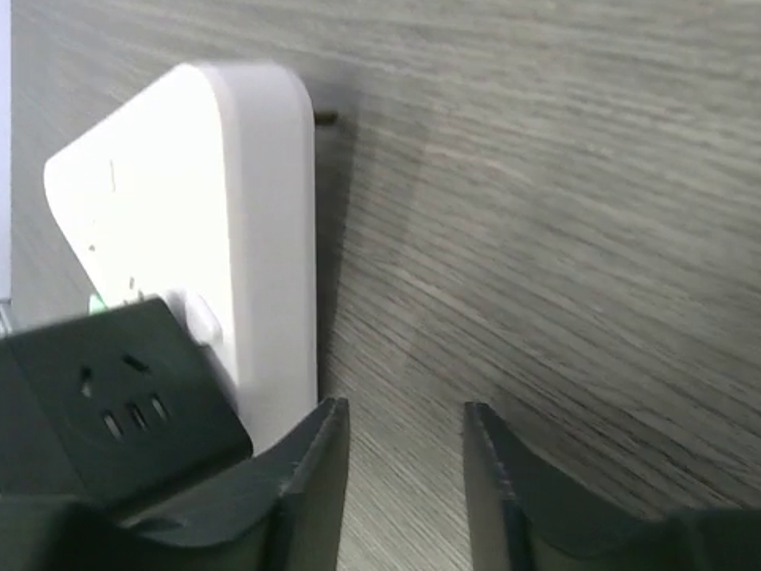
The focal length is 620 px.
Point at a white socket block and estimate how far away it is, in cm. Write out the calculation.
Location: (182, 198)
Edge pixels: (134, 99), (316, 346)
Size in the image = √((316 − 134)² + (346 − 99)²) = 307 px
Real size ≈ 8.8 cm
Distance = focal length × real size / size in the image = 620 × 8.8 / 307 = 17.8 cm
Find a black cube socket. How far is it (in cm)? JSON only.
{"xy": [102, 410], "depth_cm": 16.0}
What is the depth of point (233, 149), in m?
0.154
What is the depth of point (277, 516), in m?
0.082
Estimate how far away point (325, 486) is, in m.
0.116
